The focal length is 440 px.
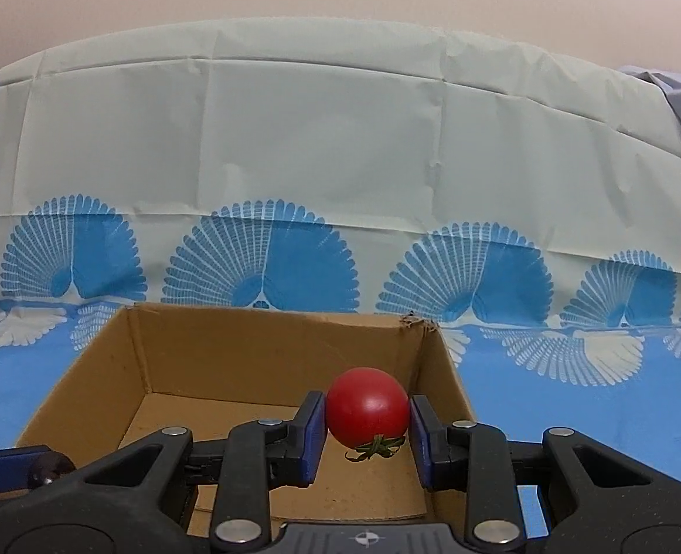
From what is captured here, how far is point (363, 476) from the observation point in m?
0.333

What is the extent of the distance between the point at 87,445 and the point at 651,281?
2.717ft

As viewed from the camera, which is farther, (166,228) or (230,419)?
(166,228)

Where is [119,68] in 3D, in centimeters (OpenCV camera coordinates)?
(-32.3, -30.5, 52.7)

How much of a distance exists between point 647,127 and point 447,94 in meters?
0.373

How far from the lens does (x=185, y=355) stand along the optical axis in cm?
38.9

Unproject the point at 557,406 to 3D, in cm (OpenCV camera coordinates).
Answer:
(25.3, 15.0, 45.2)

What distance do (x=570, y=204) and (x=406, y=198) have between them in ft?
0.849

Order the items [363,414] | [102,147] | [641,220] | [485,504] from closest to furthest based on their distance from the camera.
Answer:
[485,504]
[363,414]
[102,147]
[641,220]

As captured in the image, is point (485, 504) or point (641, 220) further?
point (641, 220)

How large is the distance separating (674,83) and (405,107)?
0.554 meters

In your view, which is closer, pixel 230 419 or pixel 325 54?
pixel 230 419

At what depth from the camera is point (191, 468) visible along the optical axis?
89 millimetres

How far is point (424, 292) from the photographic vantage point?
0.614m

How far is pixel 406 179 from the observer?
585 millimetres

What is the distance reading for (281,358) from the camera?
0.389 metres

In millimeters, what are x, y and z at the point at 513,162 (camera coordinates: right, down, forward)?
(246, -169, 584)

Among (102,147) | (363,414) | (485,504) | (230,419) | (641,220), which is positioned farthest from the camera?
(641,220)

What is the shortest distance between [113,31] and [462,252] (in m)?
0.721

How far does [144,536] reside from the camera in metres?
0.049

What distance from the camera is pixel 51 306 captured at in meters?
0.581

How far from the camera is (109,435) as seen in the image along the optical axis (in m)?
0.323

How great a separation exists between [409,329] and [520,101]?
0.416 meters
